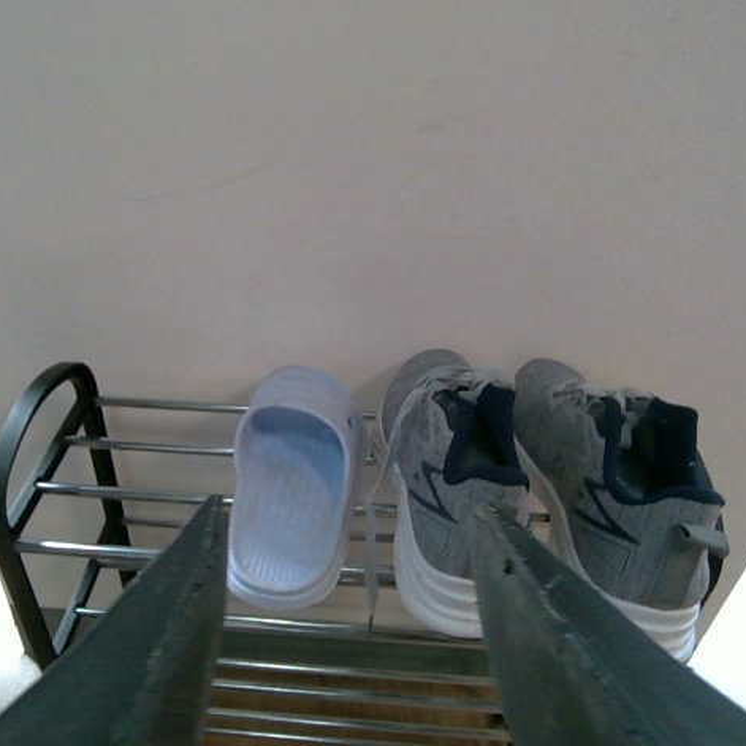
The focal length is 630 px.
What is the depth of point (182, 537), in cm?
8.6
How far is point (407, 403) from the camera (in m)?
0.435
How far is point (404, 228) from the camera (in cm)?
51.4
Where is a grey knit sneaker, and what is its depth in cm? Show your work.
Pixel: (618, 472)
Opposite edges: (551, 528), (708, 479)
Size in the image = √((708 - 551)² + (528 - 479)²) = 164 px
Real size ≈ 9.2 cm
Distance = focal length × real size / size in the image = 630 × 9.2 / 164 = 35.3 cm
